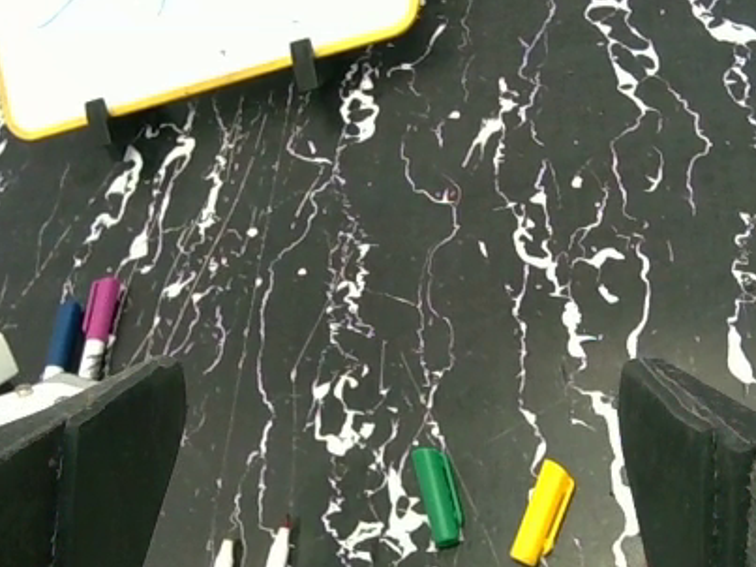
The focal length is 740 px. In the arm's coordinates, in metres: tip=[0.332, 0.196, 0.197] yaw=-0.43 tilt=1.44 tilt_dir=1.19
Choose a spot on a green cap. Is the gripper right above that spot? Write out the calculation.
Green cap: at (439, 496)
Where the gripper would land: (564, 550)
Error right in the image ≈ -0.049 m
Error up in the image ≈ 0.024 m
Image right, in the arm's axes = (cos(yaw), sin(yaw)) = (cos(-0.43), sin(-0.43)) = (0.909, -0.417)
Image up, in the arm's axes = (-sin(yaw), cos(yaw)) = (0.417, 0.909)
Move = error right * image right + error up * image up = -0.049 * (0.909, -0.417) + 0.024 * (0.417, 0.909) = (-0.035, 0.042) m
Target = tip + move = (0.332, 0.196) + (-0.035, 0.042) = (0.297, 0.238) m
Distance to move = sqrt((-0.035)^2 + 0.042^2) = 0.055 m
Lined up (within 0.02 m)? 0.055 >= 0.02, so no
